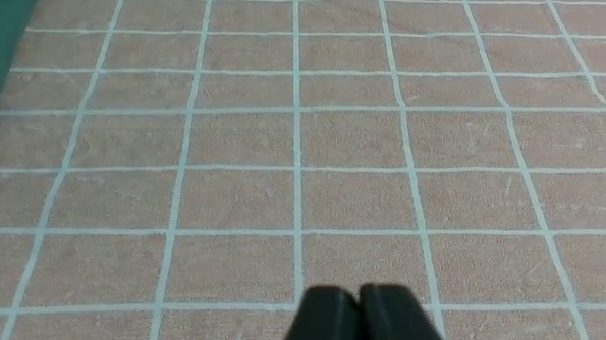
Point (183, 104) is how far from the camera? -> 42.3 cm
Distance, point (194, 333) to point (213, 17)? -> 22.4 cm
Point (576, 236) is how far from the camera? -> 35.9 cm
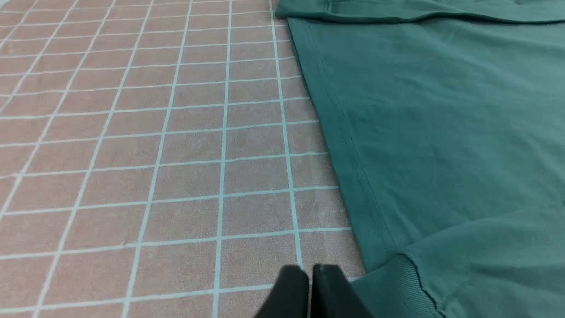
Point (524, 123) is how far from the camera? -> 38.1 cm
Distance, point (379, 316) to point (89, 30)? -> 46.8 cm
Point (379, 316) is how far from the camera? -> 25.7 cm
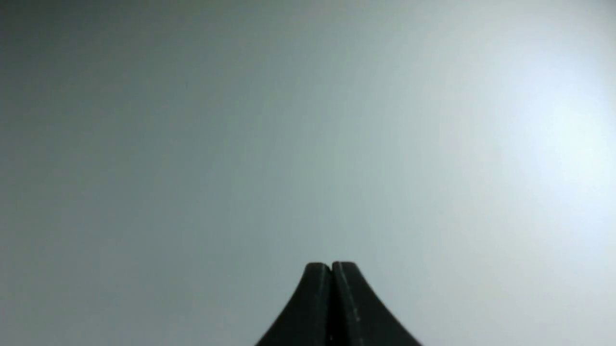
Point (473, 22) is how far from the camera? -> 51.3 cm
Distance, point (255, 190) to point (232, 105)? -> 9.6 cm
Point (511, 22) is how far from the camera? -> 51.6 cm
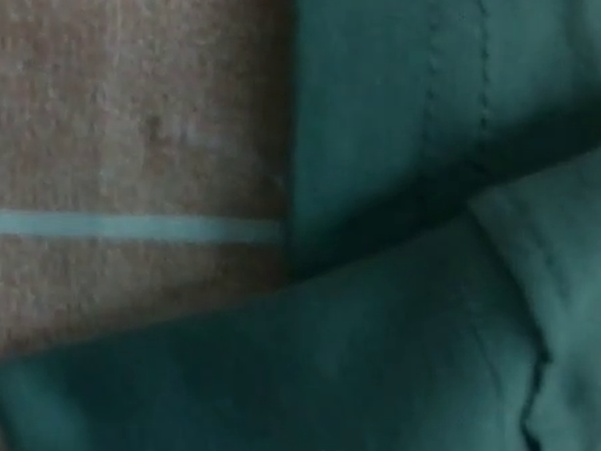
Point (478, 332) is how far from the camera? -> 13.6 cm
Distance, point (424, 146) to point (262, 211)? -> 1.9 cm
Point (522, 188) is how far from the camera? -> 13.7 cm
